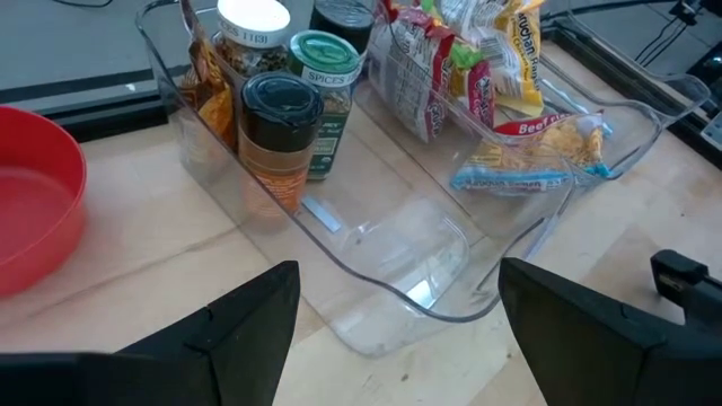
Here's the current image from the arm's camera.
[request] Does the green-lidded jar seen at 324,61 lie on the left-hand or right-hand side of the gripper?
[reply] left
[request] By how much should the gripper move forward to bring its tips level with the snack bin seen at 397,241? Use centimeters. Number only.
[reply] 17.5
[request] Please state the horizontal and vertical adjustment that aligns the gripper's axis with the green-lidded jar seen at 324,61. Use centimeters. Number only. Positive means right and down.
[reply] [-3.5, -6.3]
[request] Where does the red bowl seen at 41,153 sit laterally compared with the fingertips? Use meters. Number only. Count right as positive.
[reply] -0.214
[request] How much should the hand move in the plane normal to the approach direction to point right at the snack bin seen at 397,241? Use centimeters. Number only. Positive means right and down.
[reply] [1.7, 7.3]
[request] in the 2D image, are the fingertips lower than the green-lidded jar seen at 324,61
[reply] yes
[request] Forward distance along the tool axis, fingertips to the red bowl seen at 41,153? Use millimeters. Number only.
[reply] 129
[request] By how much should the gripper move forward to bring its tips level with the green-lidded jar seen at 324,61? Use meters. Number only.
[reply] 0.141
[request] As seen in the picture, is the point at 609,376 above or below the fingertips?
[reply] below
